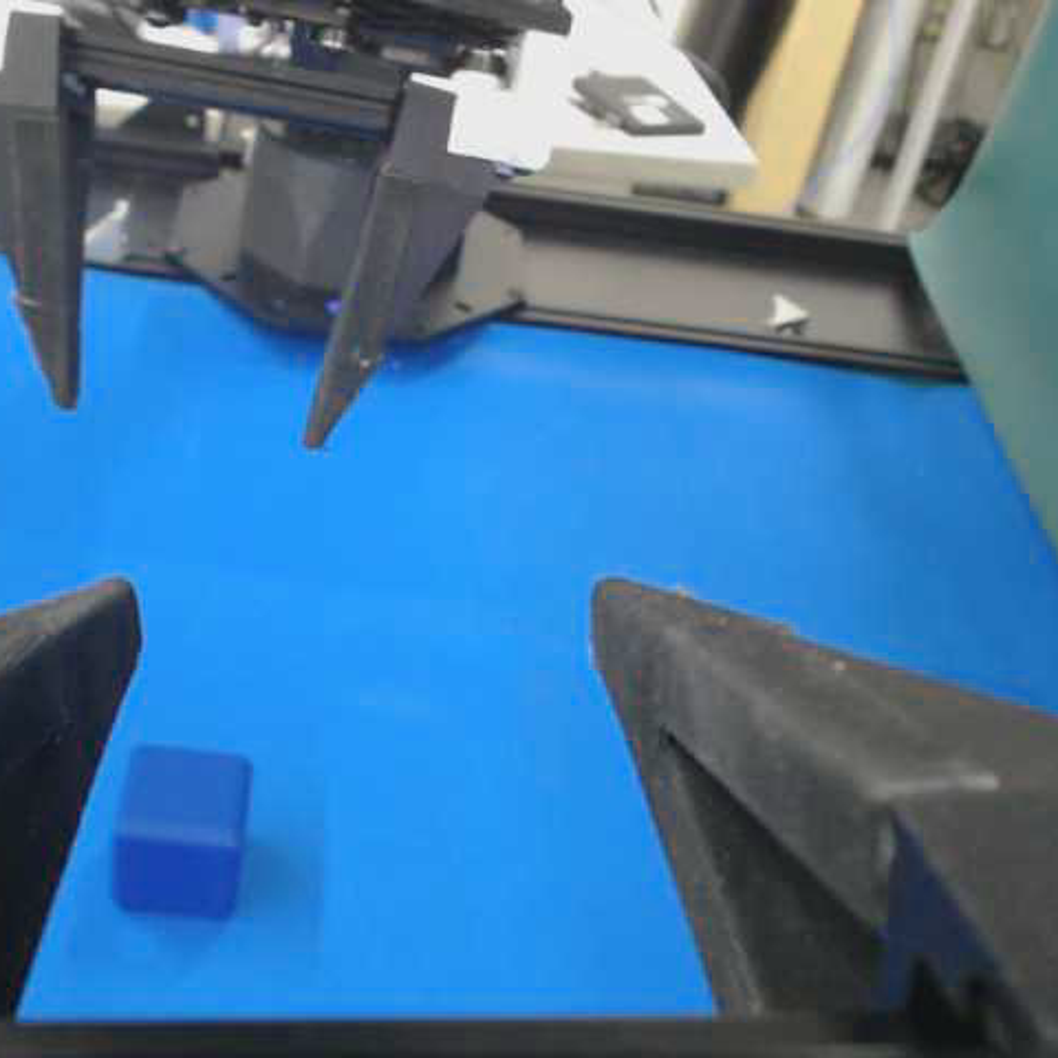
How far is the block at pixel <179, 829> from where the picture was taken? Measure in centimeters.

The block at pixel <179, 829> sits about 42.6 cm away.

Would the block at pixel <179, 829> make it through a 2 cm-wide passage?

nope

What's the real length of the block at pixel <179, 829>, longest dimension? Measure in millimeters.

Maybe 55 mm.

